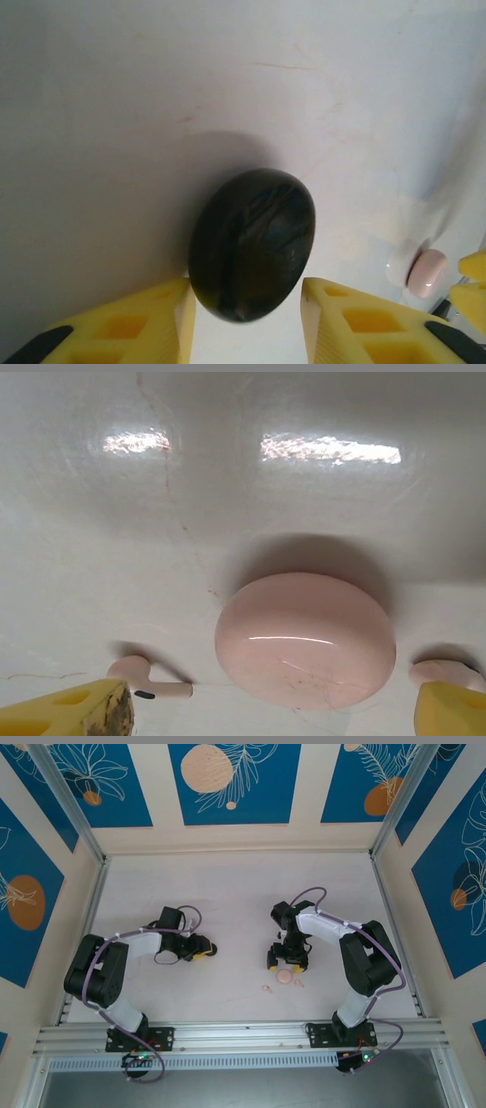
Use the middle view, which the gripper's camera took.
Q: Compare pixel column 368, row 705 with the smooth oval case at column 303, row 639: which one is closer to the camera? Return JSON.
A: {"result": "smooth oval case at column 303, row 639"}
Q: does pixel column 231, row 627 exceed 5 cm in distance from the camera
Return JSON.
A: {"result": true}
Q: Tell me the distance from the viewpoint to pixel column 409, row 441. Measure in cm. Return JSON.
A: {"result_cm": 8}
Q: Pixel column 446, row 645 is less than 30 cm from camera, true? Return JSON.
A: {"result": true}
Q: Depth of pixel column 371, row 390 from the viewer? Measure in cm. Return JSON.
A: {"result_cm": 7}
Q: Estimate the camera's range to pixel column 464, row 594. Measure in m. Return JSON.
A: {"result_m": 0.10}
